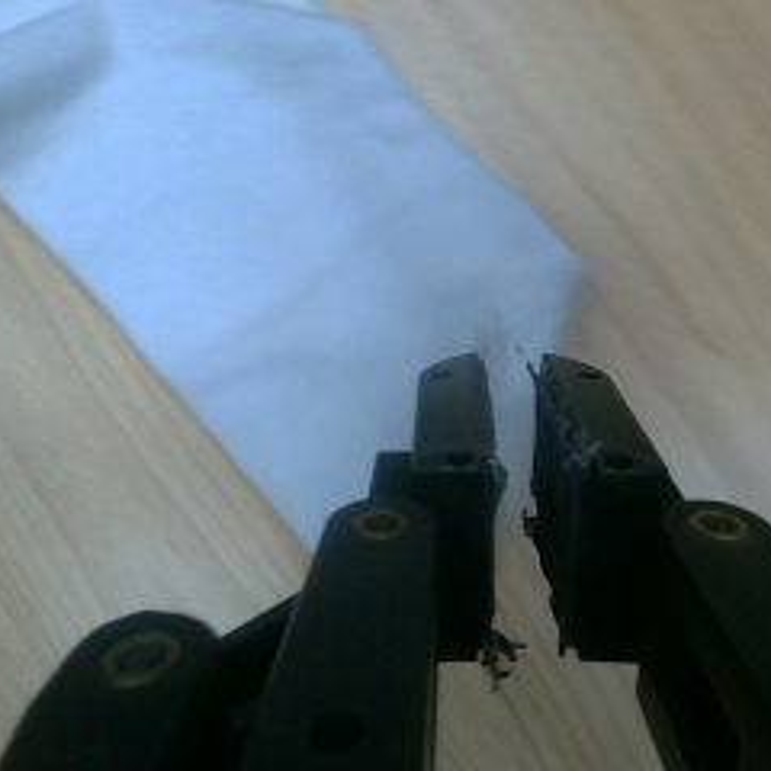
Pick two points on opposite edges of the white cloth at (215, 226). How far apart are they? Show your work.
Physical size: about 8.2 cm
Edge pixels: (119, 319), (385, 63)
Apparent size = sqrt((385 - 119)^2 + (319 - 63)^2) = 369 px
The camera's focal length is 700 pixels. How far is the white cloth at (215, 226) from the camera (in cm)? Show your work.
Distance = focal length * physical size / apparent size = 700 * 8.2 / 369 = 15.6 cm
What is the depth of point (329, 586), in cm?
6.3
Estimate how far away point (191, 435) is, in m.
0.145
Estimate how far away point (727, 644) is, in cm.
5.6
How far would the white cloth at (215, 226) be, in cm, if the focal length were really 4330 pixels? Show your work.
Distance = focal length * physical size / apparent size = 4330 * 8.2 / 369 = 96.2 cm
